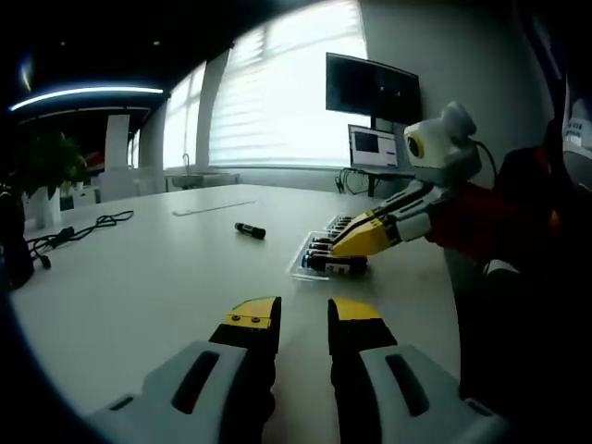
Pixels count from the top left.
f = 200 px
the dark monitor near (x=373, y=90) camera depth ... 102 cm
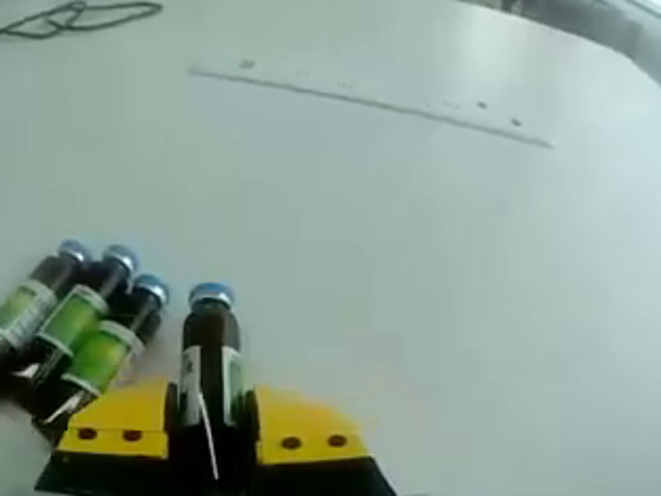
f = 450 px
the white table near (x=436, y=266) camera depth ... 20 cm
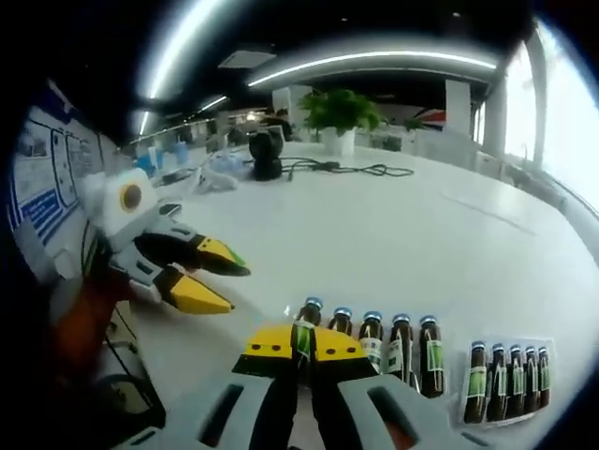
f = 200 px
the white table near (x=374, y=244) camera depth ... 25 cm
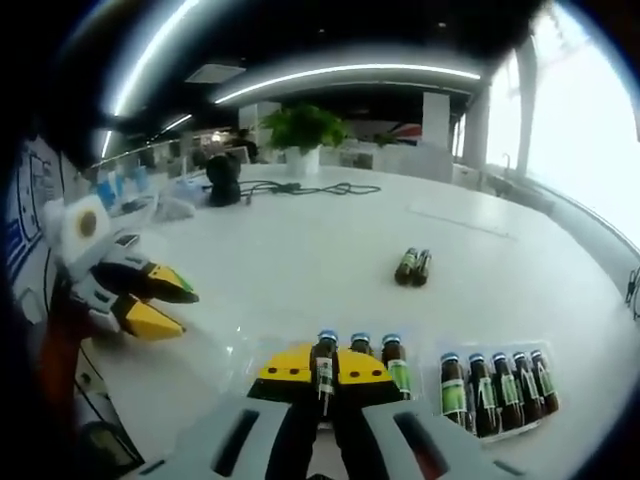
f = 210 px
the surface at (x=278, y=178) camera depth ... 80 cm
